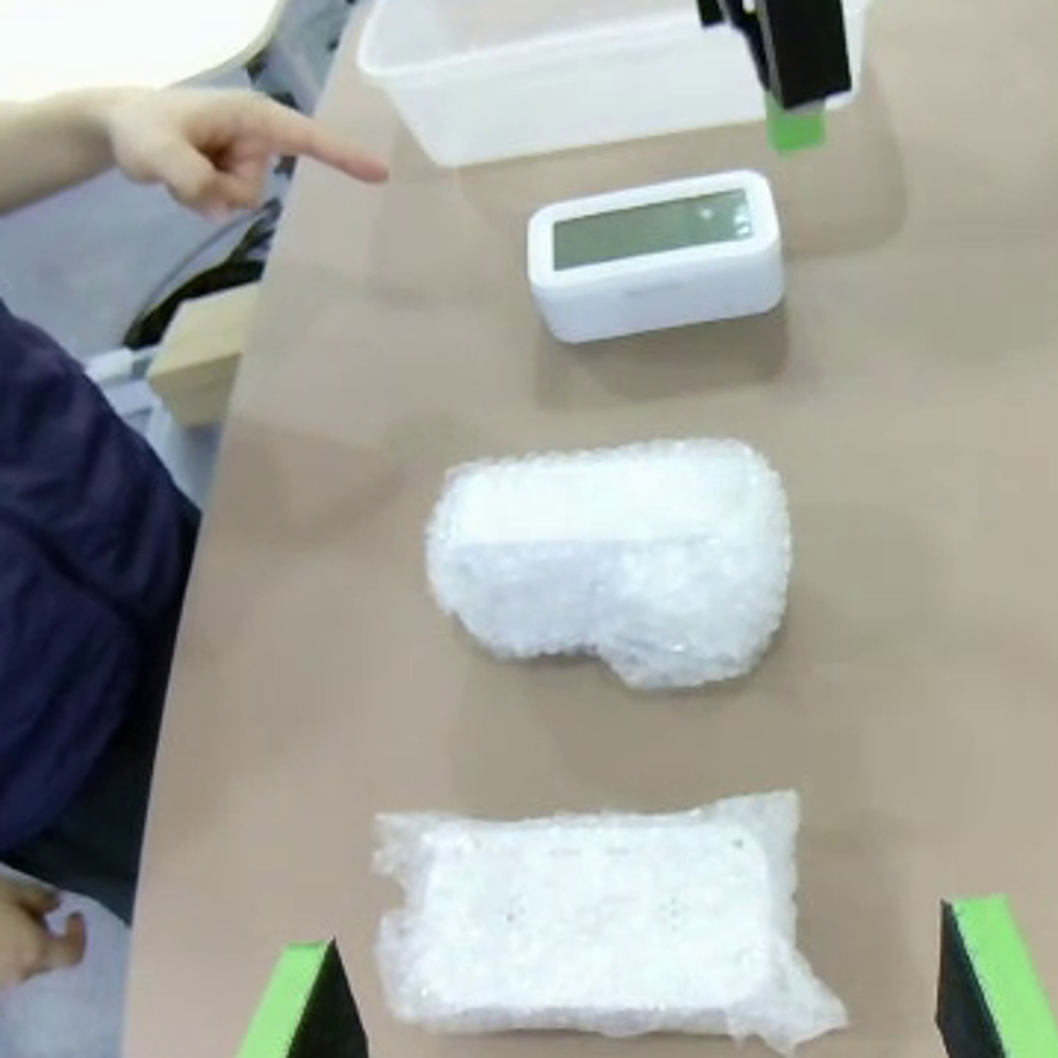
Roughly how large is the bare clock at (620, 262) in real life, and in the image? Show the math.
Physical span: about 13.6 cm
Edges: (528, 277), (779, 237)
Apparent span = sqrt((779 - 528)^2 + (277 - 237)^2) = 254 px
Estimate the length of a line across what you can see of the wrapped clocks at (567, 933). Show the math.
Physical span: about 16.2 cm
Edges: (378, 944), (793, 921)
Apparent span = sqrt((793 - 378)^2 + (944 - 921)^2) = 416 px
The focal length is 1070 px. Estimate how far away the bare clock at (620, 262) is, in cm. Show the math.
Depth = focal length * physical span / apparent span = 1070 * 13.6 / 254 = 57.3 cm
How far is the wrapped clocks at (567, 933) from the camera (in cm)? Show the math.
Depth = focal length * physical span / apparent span = 1070 * 16.2 / 416 = 41.7 cm
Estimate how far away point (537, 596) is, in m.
0.45
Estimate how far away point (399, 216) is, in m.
0.67
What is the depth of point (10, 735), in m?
0.54
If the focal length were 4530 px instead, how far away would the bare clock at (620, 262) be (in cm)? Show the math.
Depth = focal length * physical span / apparent span = 4530 * 13.6 / 254 = 242.6 cm
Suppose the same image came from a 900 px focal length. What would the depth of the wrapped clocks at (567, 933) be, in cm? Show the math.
Depth = focal length * physical span / apparent span = 900 * 16.2 / 416 = 35.0 cm
